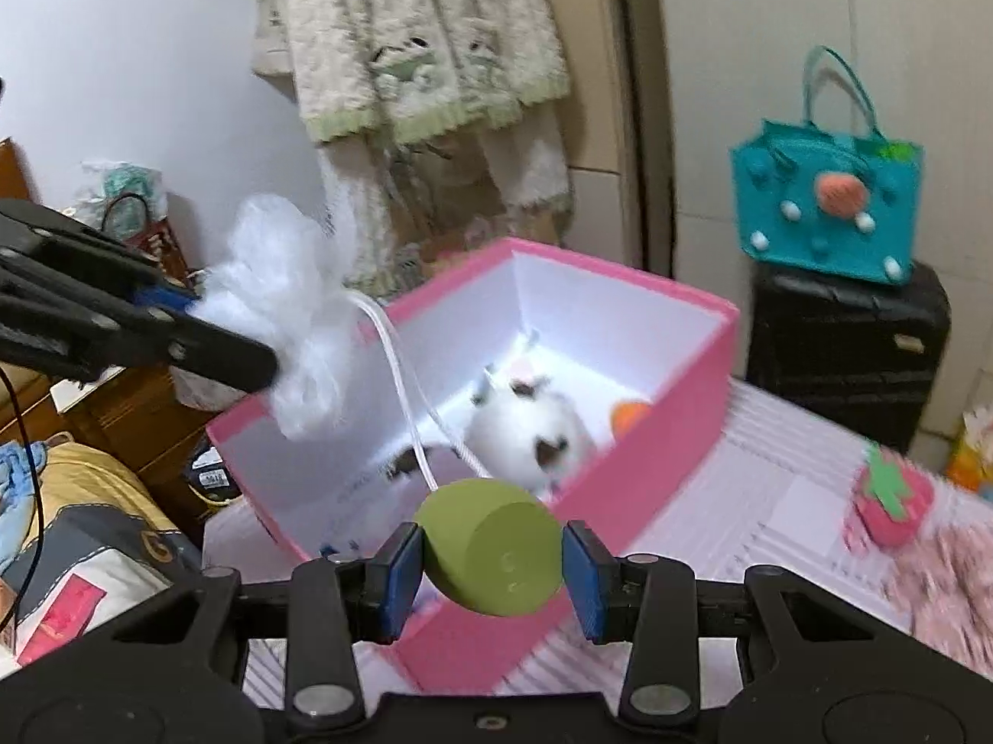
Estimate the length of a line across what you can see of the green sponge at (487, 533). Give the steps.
True span ~ 3.6 cm
Edge pixels: (486, 478), (491, 616)
Apparent span = sqrt((491 - 486)**2 + (616 - 478)**2) = 138 px
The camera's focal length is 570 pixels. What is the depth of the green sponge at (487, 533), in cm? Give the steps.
Distance from the camera = focal length * true span / apparent span = 570 * 3.6 / 138 = 14.9 cm
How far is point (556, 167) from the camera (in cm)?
123.7
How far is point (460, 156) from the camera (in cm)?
135.5
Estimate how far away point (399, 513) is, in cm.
38.7
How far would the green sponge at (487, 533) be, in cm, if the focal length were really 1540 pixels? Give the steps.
Distance from the camera = focal length * true span / apparent span = 1540 * 3.6 / 138 = 40.2 cm
